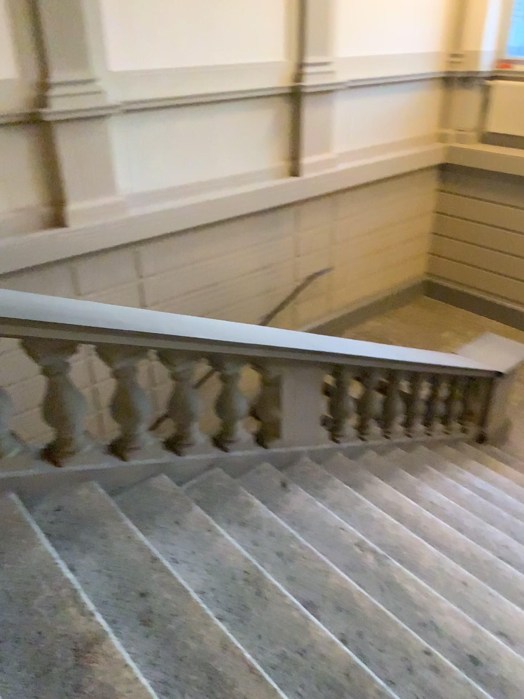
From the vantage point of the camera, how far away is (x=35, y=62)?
431cm

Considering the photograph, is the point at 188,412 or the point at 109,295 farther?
the point at 109,295

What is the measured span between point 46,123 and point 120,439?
9.73 feet

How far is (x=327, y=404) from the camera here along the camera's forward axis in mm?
3832

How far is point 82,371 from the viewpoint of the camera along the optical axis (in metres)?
2.32

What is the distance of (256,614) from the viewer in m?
2.14

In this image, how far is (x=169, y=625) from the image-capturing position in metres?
1.94

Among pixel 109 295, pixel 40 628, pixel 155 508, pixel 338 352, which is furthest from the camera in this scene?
pixel 109 295

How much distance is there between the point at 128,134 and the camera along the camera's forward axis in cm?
474

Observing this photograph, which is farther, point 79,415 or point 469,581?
point 469,581

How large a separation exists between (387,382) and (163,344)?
6.58ft

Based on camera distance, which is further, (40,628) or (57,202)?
(57,202)

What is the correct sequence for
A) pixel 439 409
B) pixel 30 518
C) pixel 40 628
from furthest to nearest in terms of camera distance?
1. pixel 439 409
2. pixel 30 518
3. pixel 40 628

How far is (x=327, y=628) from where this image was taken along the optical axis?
225 cm

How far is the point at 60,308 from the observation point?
2176mm

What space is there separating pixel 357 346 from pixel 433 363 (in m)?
0.71

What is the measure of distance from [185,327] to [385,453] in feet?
6.95

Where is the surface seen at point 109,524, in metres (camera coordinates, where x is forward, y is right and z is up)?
(2.32, -0.61, -0.73)

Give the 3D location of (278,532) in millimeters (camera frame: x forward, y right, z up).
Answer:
(2686, 81, -885)

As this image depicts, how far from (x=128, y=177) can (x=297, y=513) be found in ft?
10.4

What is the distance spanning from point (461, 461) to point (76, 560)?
3.35 meters

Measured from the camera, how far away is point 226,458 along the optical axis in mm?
3166

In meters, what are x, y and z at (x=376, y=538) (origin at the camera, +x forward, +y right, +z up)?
(3.00, 0.60, -1.02)
